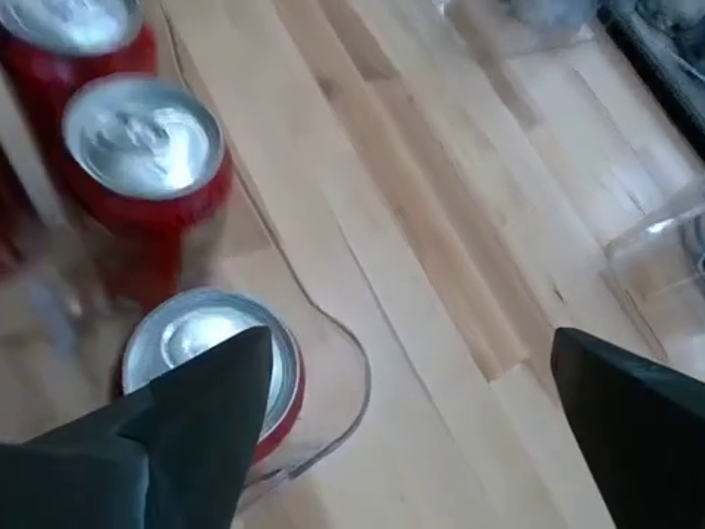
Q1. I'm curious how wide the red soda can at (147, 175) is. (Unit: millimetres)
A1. 56 mm

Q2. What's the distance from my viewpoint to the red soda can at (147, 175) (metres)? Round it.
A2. 0.17 m

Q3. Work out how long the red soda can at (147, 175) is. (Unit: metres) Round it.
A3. 0.08 m

